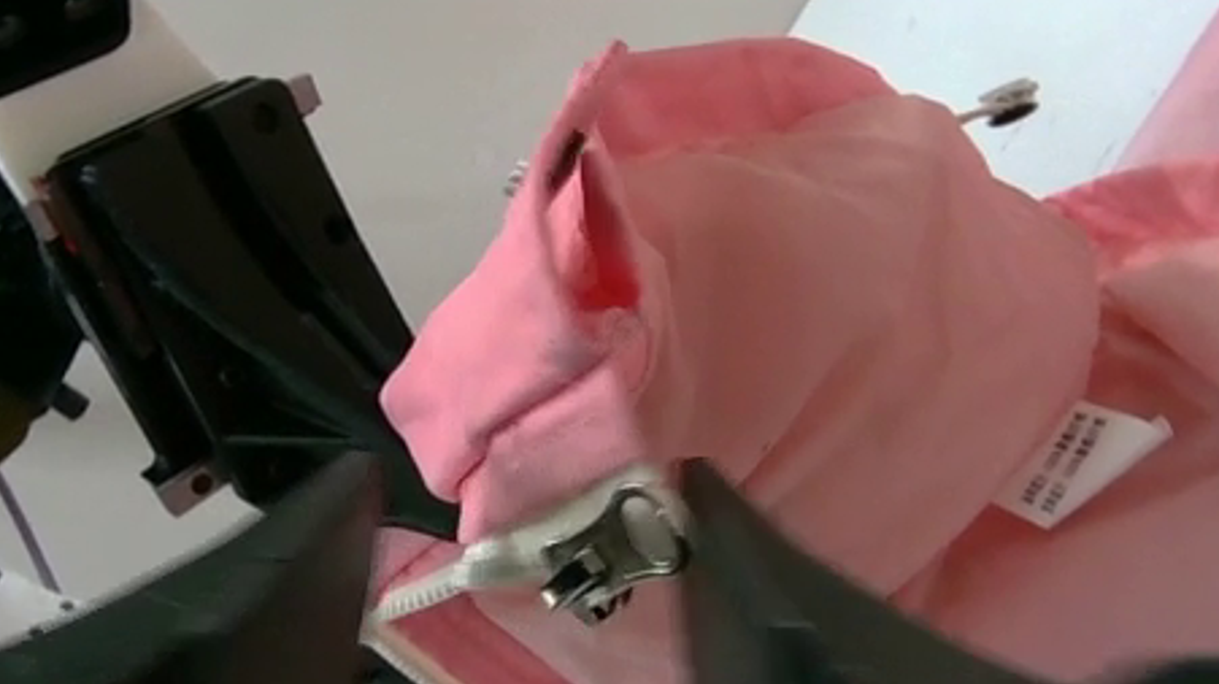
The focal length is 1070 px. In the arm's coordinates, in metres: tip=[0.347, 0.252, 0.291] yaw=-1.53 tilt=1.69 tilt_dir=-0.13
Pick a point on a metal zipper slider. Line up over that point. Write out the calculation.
Metal zipper slider: at (609, 544)
Going straight down, the gripper lands: below the image
Offset right in the image ~ 0.006 m
Offset up in the image ~ -0.010 m, ignoring height (the point only appears above the landing spot because of the viewpoint)
Image right, in the arm's axes = (cos(yaw), sin(yaw)) = (cos(-1.53), sin(-1.53)) = (0.041, -0.999)
Image up, in the arm's axes = (-sin(yaw), cos(yaw)) = (0.999, 0.041)
Move = offset right * image right + offset up * image up = 0.006 * (0.041, -0.999) + (-0.010) * (0.999, 0.041) = (-0.010, -0.006) m
Goal = tip + move = (0.347, 0.252) + (-0.010, -0.006) = (0.337, 0.246) m
Length of the move = sqrt((-0.010)**2 + (-0.006)**2) = 0.012 m
Already lined up (within 0.02 m)? 0.012 < 0.02, so yes
